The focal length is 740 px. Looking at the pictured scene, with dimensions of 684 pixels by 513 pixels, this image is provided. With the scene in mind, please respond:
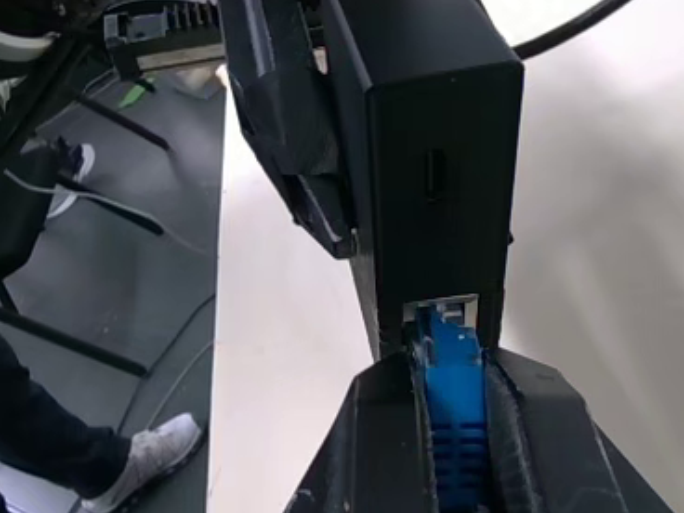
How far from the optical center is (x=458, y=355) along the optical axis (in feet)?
0.285

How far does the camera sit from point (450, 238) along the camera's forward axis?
0.096 meters

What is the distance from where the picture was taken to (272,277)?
324mm

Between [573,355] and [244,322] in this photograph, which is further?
[244,322]

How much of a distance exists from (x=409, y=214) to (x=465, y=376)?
0.074ft

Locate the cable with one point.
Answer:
(456, 402)

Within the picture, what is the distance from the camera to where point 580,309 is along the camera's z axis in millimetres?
225

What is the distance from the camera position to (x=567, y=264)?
0.239 m

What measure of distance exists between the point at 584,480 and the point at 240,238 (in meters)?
0.301

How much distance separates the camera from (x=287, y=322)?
29.9 cm

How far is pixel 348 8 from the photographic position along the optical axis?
3.69 inches

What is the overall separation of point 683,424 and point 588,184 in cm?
9.9

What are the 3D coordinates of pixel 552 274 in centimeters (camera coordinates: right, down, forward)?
(7.0, 0.6, 23.9)

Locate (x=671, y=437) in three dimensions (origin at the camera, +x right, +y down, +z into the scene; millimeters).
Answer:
(86, 47, 183)

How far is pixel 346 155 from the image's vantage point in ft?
0.346

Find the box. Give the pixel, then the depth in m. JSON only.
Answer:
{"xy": [430, 123], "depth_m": 0.086}

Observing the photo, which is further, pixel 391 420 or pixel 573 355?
pixel 573 355

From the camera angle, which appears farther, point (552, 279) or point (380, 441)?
point (552, 279)

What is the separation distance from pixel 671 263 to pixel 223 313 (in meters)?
0.186
